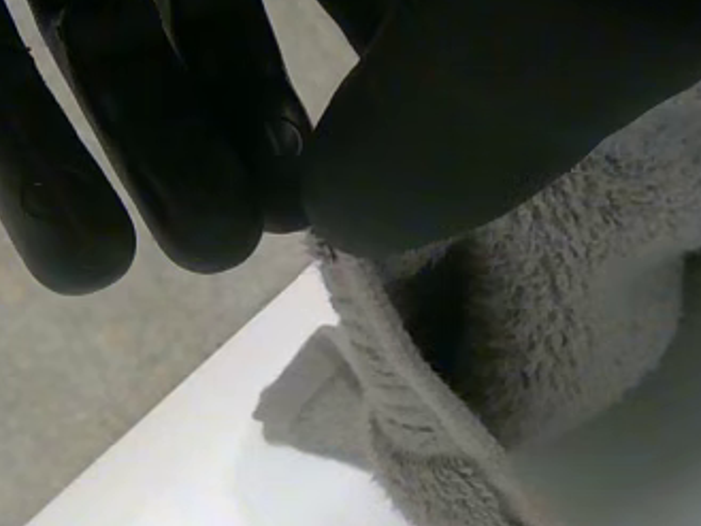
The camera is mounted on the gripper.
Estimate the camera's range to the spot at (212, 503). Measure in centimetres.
47.0 centimetres

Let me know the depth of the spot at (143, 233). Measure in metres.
0.645 metres

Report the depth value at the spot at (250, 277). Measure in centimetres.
67.8 centimetres

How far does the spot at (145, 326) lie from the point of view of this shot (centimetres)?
65.5 centimetres

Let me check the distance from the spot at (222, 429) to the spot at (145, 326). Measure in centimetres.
14.8 centimetres

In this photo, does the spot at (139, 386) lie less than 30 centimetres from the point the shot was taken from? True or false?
false

